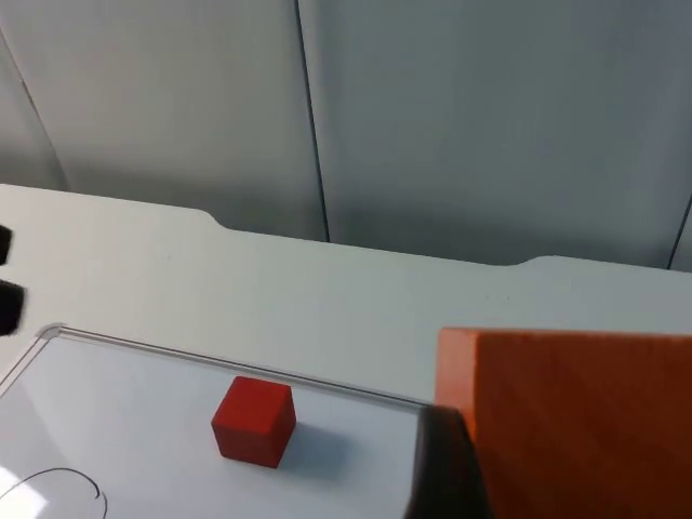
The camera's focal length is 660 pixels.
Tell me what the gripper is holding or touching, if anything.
It appears to be holding an orange-red block at the lower right.
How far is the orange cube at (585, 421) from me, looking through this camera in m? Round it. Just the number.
0.10
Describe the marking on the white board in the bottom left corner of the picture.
A thin, curved black line
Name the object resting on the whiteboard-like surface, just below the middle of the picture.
It is a small red cube.
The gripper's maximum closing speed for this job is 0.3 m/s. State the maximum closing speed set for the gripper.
The gripper's maximum closing speed is 0.3 m/s.
